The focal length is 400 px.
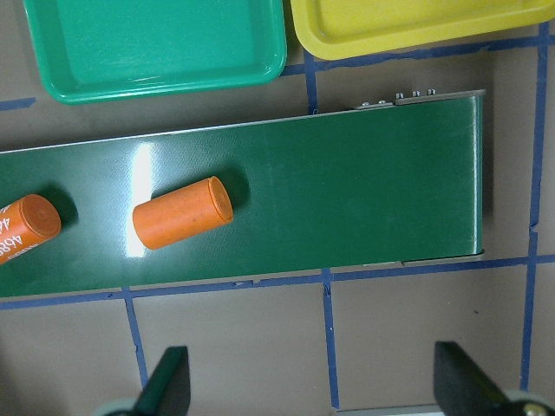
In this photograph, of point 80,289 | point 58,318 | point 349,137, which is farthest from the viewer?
point 58,318

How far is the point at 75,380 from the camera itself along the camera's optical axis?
53.6 centimetres

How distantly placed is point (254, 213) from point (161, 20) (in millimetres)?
220

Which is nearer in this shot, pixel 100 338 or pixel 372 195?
pixel 372 195

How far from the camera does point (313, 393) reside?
0.53 metres

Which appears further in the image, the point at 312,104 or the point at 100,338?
the point at 100,338

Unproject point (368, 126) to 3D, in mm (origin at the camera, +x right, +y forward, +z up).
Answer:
(80, 366, 74)

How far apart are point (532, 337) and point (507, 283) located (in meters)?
0.08

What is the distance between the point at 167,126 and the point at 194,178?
9.2cm

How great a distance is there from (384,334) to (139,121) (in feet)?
1.26

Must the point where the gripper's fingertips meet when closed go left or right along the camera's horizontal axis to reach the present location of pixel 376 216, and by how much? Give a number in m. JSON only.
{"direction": "right", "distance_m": 0.082}

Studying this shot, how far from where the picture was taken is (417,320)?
492 millimetres

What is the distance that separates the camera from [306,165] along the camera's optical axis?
0.38 meters

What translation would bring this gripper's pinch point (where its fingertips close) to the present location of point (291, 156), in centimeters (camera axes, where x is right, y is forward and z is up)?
(0.0, 21.6, 10.6)

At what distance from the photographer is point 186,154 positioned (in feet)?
1.25

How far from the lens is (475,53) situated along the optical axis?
40.9 centimetres

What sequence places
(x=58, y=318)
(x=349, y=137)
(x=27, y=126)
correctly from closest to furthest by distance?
(x=349, y=137) < (x=27, y=126) < (x=58, y=318)

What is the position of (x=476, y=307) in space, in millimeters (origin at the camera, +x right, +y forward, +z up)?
(237, 485, -119)

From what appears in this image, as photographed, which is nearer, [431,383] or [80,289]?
[80,289]

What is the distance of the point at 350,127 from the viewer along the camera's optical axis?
367 mm

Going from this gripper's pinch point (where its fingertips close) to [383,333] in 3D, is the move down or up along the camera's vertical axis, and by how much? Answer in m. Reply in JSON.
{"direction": "down", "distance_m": 0.097}

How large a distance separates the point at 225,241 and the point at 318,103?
176 millimetres

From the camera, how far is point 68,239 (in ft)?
1.34

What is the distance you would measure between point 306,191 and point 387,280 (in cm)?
17.3

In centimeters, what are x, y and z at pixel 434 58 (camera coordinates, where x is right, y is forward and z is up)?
(15.9, 41.3, 15.3)

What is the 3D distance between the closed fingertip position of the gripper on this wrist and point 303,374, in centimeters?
39.3

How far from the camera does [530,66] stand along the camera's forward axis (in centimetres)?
41.1
